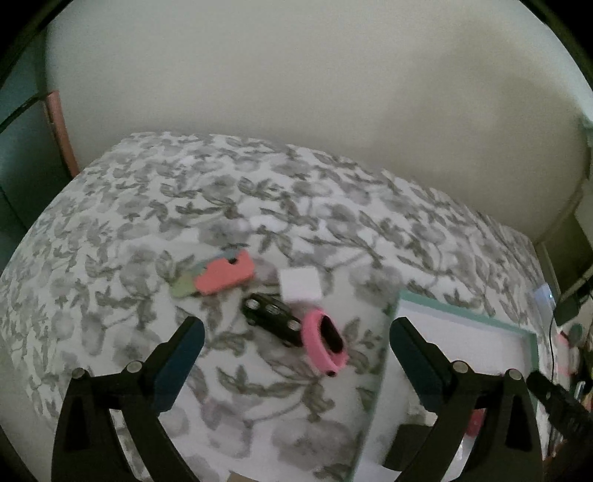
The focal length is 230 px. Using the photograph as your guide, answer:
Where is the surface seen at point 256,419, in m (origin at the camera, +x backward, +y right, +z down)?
(-0.170, -0.036, 0.154)

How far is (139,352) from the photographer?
0.627ft

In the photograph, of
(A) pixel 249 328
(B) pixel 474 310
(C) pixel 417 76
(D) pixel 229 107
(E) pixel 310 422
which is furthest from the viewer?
(D) pixel 229 107

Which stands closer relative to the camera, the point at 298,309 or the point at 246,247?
the point at 298,309

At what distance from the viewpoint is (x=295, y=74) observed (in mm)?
373

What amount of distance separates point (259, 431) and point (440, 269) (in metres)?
0.308

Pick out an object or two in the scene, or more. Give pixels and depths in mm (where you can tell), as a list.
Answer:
- teal-rimmed tray [463,315]: 223 mm
- floral bedspread [259,208]: 334 mm
- pink band [324,343]
- black toy car [272,319]: 204 mm
- white cube [300,286]: 230 mm
- coral case [224,276]: 240 mm

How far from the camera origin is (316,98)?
0.403 m

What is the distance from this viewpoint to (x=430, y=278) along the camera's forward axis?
270 mm

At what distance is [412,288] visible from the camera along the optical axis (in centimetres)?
26.6

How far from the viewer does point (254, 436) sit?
0.159 meters

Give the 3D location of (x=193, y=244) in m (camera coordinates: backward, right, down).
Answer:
(-0.282, -0.136, -0.013)

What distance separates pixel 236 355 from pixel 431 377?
188 mm

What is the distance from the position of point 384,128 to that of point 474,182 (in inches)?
10.21

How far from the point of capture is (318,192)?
1.204 ft

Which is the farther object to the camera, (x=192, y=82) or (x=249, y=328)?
(x=192, y=82)

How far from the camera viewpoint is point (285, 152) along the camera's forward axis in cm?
44.2

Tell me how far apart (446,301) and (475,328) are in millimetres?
63
